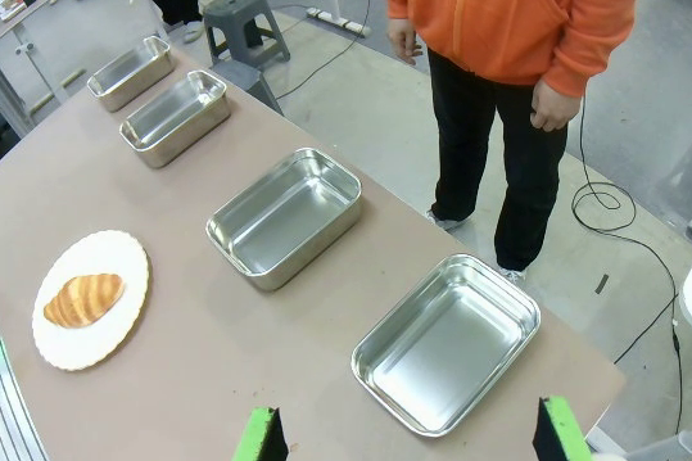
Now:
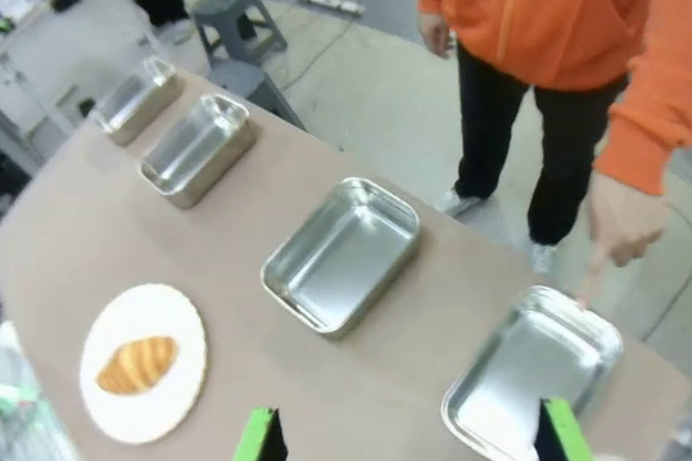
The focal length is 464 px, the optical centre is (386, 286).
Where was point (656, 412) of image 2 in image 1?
[581, 398]
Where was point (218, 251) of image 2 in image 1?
[178, 206]
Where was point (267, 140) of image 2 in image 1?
[242, 116]
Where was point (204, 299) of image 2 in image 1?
[155, 248]
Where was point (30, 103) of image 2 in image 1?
[38, 81]
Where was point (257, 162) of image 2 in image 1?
[228, 134]
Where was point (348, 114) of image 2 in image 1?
[338, 128]
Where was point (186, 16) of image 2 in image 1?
[199, 18]
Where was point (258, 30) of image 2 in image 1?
[265, 39]
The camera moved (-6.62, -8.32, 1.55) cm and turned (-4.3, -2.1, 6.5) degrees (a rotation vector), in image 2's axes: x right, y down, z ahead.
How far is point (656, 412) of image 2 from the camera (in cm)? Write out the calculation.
Same point in image 1: (581, 398)
Lens distortion: too large to triangulate
Depth by eye ~ 45.8 cm
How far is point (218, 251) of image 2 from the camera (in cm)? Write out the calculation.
Same point in image 1: (178, 206)
Lens distortion: too large to triangulate
Depth by eye ~ 63.2 cm
